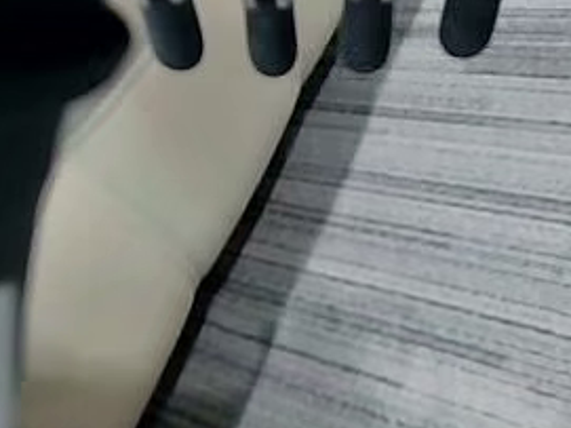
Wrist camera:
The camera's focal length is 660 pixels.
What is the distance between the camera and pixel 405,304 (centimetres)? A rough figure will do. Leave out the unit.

46

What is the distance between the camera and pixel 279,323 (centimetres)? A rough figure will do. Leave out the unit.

50

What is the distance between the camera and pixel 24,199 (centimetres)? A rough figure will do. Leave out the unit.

7

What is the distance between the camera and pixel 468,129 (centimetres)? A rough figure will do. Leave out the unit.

51

